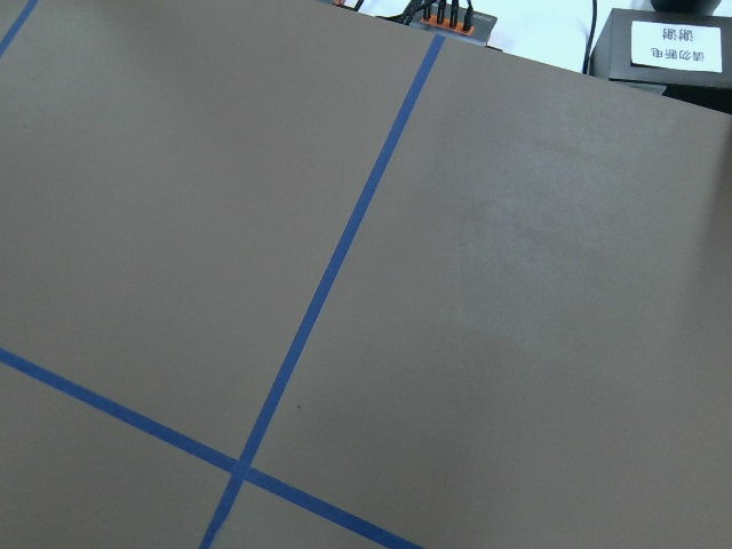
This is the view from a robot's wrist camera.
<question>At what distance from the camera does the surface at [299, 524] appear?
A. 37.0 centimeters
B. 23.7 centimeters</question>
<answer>A. 37.0 centimeters</answer>
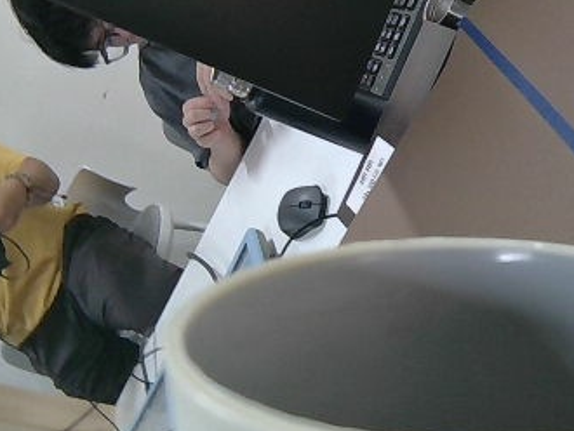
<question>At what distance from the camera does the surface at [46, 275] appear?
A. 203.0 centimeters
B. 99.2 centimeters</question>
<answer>A. 203.0 centimeters</answer>
